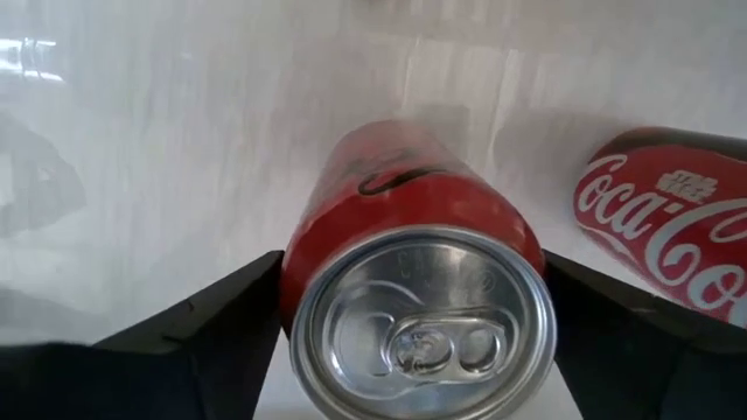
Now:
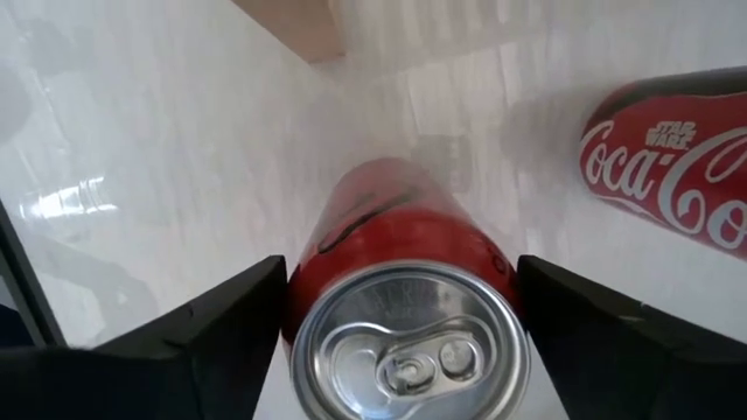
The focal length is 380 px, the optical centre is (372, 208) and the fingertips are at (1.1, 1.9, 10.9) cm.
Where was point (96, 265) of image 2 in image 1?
[21, 133]
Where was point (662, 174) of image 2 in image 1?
[663, 221]
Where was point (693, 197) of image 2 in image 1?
[688, 251]
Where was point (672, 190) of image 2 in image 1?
[668, 239]
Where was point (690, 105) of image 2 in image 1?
[715, 162]
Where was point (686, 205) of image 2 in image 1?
[677, 257]
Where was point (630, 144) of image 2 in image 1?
[639, 183]
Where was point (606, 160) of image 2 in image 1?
[606, 192]
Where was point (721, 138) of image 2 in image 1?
[741, 202]
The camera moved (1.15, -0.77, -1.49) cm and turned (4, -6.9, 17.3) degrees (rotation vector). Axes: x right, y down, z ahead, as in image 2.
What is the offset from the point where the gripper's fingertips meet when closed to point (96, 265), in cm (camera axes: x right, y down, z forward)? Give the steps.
Same point in image 1: (21, 133)
Lens distortion: small
Corrected for the turn = (21, 133) rotated by (-4, 6.9, -17.3) degrees = (96, 256)
Disparity in y = 256 - 265 = -9 px, too small to triangulate
Depth ≈ 21.0 cm
Right of the camera ≈ -15.5 cm
Down from the camera ≈ 3.2 cm
From the fingertips = (right, down, depth) - fingertips = (-15.5, 3.2, 21.0) - (1.1, 1.9, 10.9) = (-16.6, 1.3, 10.1) cm
Is that point where the fingertips would close? no
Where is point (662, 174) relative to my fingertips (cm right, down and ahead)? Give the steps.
Same point in image 1: (663, 221)
Lens distortion: small
Corrected for the turn = (663, 221) rotated by (-4, 6.9, -17.3) degrees = (735, 146)
Disparity in x = 735 - 662 = 73 px
Pixels from centre = 735 - 372 = 363 px
Depth = (focal length × move right - pixels from centre × move ahead) / disparity = (380 × 1.15 - 363 × (-1.49)) / 73 = (437 - (-540.87)) / 73 = 977.87 / 73 = 13.4 cm
Right of the camera ≈ 10.4 cm
Down from the camera ≈ -1.2 cm
From the fingertips = (right, down, depth) - fingertips = (10.4, -1.2, 13.4) - (1.1, 1.9, 10.9) = (9.3, -3.1, 2.5) cm
Is that point where the fingertips would close? no
